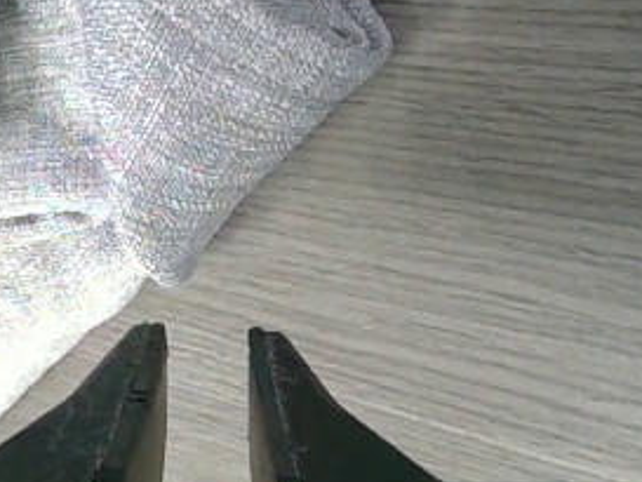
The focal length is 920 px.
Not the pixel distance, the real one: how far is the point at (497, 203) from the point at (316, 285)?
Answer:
0.046 m.
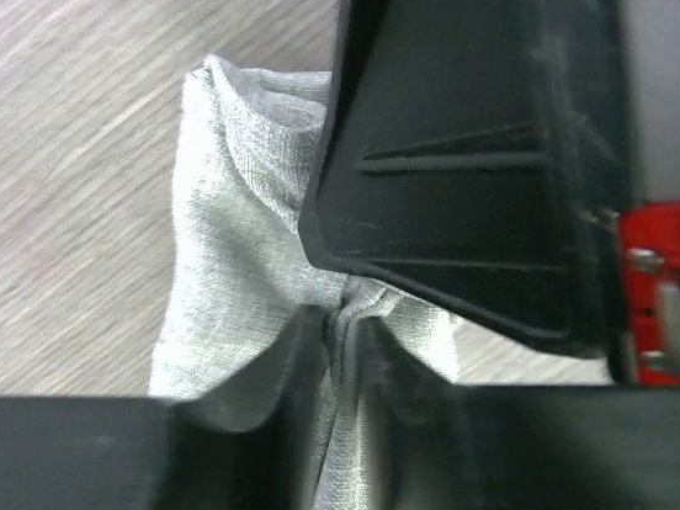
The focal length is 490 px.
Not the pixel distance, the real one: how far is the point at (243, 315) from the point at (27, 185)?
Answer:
0.083 m.
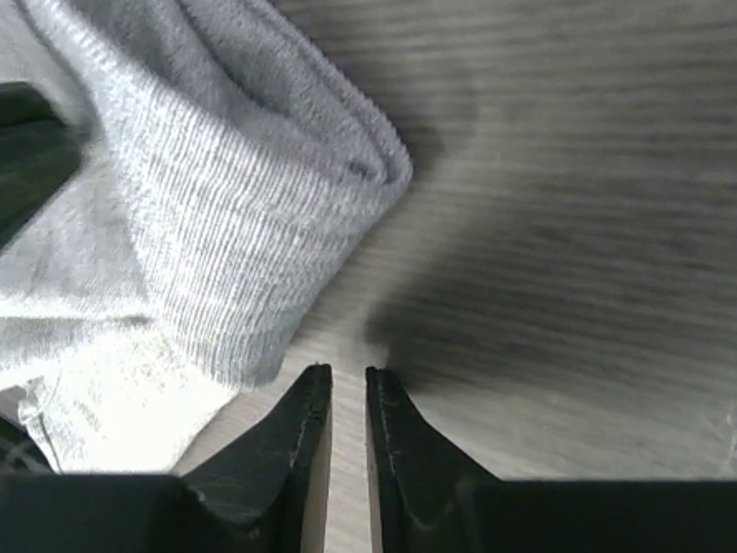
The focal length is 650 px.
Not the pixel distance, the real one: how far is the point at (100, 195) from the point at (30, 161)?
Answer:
0.034 m.
